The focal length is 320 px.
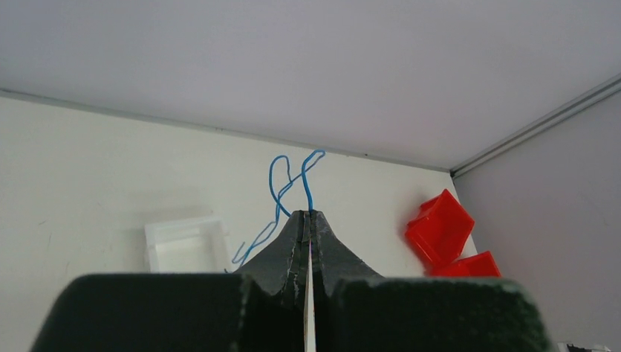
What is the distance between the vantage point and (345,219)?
74.5cm

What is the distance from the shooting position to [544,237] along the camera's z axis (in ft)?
2.678

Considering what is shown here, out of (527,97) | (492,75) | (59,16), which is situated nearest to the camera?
(59,16)

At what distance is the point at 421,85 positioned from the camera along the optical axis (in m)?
0.670

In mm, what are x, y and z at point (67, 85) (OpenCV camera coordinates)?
(-421, -155, 552)

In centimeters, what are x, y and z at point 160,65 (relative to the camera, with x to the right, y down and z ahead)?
(-25.2, -18.6, 54.0)

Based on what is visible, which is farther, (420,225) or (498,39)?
(420,225)

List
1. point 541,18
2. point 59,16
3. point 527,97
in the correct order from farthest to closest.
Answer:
1. point 527,97
2. point 541,18
3. point 59,16

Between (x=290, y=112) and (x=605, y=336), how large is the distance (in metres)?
0.856

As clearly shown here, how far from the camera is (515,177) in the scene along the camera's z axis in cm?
89.8

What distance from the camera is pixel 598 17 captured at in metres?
0.569

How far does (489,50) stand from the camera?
23.96 inches

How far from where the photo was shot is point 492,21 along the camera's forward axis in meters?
0.548

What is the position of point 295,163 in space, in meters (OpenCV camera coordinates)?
(-0.036, -0.028, 0.761)

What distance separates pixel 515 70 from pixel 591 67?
185 mm

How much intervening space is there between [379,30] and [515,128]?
569 millimetres

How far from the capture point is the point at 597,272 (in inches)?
28.20

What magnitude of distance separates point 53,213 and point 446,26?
0.711 m

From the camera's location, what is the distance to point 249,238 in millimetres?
619

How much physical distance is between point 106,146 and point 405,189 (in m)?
0.715

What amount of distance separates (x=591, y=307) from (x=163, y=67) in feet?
3.401

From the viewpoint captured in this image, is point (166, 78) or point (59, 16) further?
point (166, 78)
